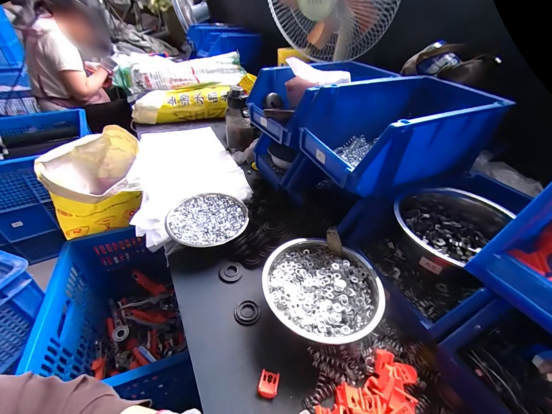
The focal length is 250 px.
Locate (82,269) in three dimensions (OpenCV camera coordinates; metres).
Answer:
(-0.657, 0.213, 0.842)

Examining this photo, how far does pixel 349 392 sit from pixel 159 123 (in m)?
1.119

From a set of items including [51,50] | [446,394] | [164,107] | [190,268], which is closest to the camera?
[446,394]

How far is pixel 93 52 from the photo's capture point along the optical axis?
1.320 m

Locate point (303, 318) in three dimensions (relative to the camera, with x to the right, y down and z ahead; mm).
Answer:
(41, 162, 360)

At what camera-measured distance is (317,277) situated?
16.36 inches

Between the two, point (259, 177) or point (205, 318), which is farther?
point (259, 177)

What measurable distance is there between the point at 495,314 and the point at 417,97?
514mm

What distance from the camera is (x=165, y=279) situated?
973 mm

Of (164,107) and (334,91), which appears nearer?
(334,91)

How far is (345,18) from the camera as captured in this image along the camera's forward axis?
2.662ft

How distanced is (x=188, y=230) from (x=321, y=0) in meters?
0.752

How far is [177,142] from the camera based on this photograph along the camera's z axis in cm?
96.2

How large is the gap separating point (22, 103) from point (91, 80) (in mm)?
622

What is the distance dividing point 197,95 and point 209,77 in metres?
0.236

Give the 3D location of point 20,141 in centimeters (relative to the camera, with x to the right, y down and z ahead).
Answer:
(-127.9, -32.9, 123.9)

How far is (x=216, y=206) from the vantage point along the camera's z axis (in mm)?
579

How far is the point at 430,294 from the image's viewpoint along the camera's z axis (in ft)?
1.391

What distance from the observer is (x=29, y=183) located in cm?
96.1

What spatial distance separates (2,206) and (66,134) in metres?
0.501

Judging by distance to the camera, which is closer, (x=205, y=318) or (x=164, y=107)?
(x=205, y=318)

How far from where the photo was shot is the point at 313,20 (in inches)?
31.38

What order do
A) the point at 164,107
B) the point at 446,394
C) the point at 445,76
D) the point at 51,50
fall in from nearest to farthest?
1. the point at 446,394
2. the point at 445,76
3. the point at 164,107
4. the point at 51,50
